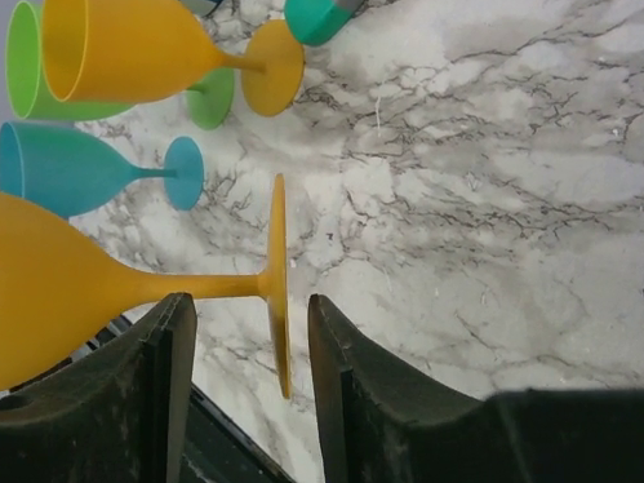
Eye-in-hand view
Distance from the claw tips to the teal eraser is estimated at 26 cm.
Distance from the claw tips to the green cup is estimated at 34 cm.
